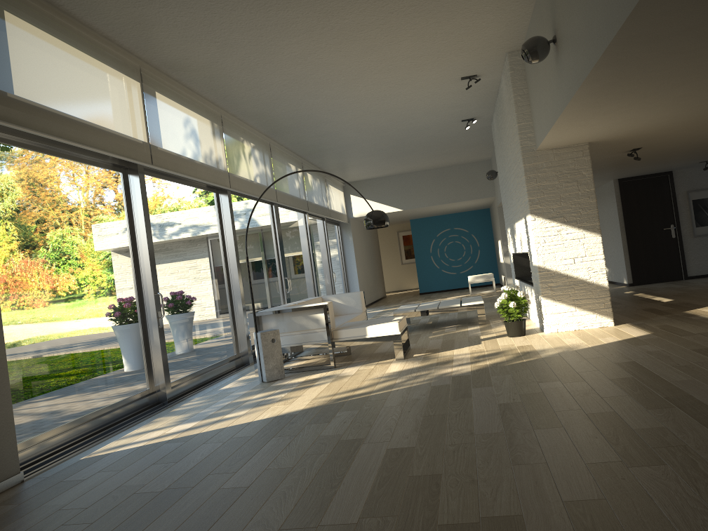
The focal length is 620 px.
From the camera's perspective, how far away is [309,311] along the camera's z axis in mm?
6306

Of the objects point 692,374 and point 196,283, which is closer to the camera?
point 692,374

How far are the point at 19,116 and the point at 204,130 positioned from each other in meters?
3.01

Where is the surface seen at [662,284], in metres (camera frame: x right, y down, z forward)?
(5.33, 0.33, 10.80)

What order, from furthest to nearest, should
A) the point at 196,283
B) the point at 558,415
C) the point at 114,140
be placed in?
the point at 196,283
the point at 114,140
the point at 558,415

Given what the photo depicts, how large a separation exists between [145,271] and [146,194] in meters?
0.69

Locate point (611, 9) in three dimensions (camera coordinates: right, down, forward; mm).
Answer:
(1322, -1315, 3182)

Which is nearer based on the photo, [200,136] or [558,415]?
[558,415]

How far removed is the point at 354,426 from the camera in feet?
12.4

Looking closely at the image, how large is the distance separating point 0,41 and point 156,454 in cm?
268

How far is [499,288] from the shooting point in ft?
52.3

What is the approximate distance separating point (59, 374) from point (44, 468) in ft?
2.49

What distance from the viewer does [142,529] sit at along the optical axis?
2546mm

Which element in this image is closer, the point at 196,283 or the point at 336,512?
the point at 336,512

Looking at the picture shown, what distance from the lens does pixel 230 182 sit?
735 centimetres

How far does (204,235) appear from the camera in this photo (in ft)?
22.3

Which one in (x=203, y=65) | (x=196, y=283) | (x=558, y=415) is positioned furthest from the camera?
(x=196, y=283)

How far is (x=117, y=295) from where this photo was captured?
5121mm

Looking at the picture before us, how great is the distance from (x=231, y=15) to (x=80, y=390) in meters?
3.06

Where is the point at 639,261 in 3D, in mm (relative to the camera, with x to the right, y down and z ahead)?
(5137, -64, 11207)

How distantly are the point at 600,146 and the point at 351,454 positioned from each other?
5243 mm

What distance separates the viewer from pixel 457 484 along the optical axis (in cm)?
259

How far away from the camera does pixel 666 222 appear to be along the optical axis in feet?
36.5
